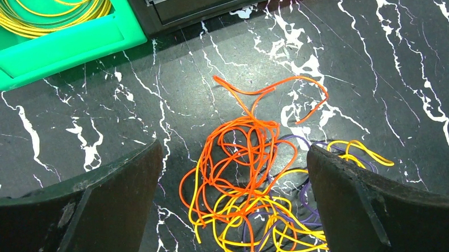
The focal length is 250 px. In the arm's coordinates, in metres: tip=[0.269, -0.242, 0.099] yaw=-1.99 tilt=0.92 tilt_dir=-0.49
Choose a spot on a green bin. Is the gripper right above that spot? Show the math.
Green bin: at (34, 58)
Spot straight below the gripper: (226, 140)
Gap right in the image: about -0.148 m
Gap up in the image: about 0.063 m
Image right, in the arm's axes = (cos(yaw), sin(yaw)) = (cos(-1.99), sin(-1.99)) = (-0.407, -0.913)
Image up, in the arm's axes = (-sin(yaw), cos(yaw)) = (0.913, -0.407)
Move = gap right * image right + gap up * image up = -0.148 * (-0.407, -0.913) + 0.063 * (0.913, -0.407) = (0.118, 0.109) m
Goal = tip + move = (0.269, -0.242) + (0.118, 0.109) = (0.387, -0.133) m
Length of the move = sqrt(0.118^2 + 0.109^2) = 0.161 m
Lined up (within 0.02 m)? 0.161 >= 0.02, so no
